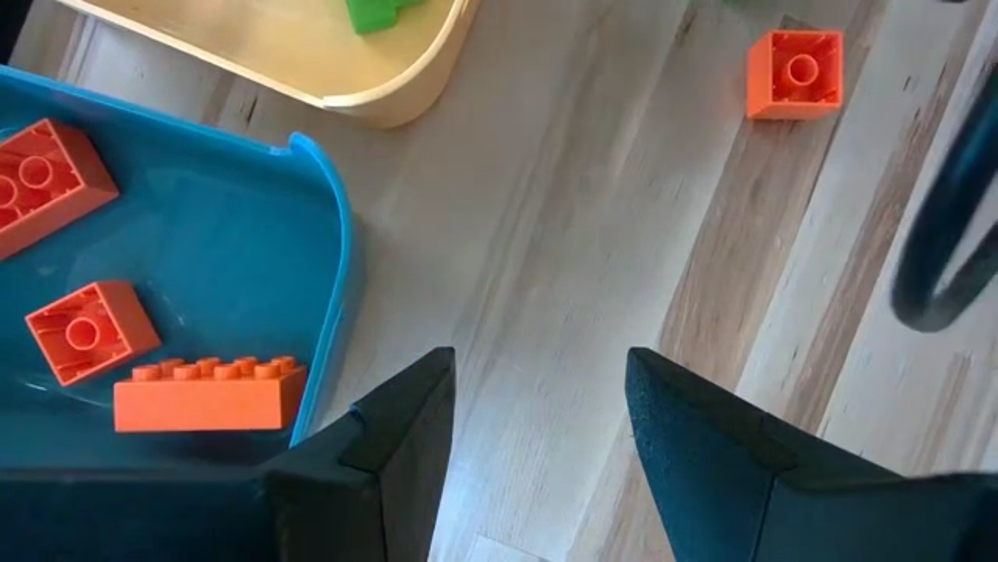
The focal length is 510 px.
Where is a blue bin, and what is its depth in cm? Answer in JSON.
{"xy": [223, 231], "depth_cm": 22.5}
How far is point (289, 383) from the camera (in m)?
0.203
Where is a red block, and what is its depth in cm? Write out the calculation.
Location: (91, 328)
Opposite edges: (73, 292), (111, 368)
Size in pixels = √((111 - 73)² + (368 - 292)²) = 85 px
True size ≈ 3.4 cm
Distance from the camera = focal length × true size / size in pixels = 510 × 3.4 / 85 = 20.4 cm
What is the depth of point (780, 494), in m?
0.058
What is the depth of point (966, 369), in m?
0.238
